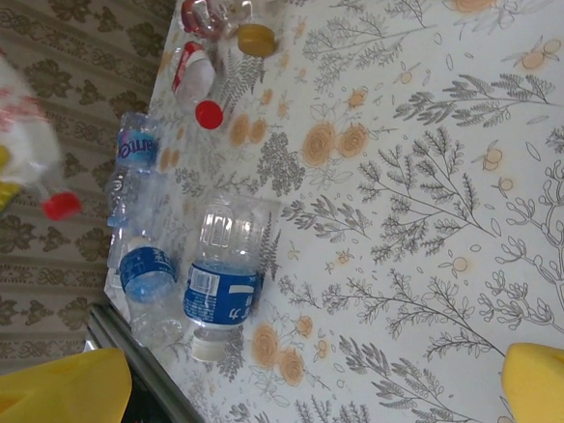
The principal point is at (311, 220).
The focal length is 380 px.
How would the fingertips need to move, in centimetres along the camera axes x right, y down, z forward, to reach the blue-labelled bottle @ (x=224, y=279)? Give x, y, z.
Answer:
(-7.9, 1.7, 24.2)
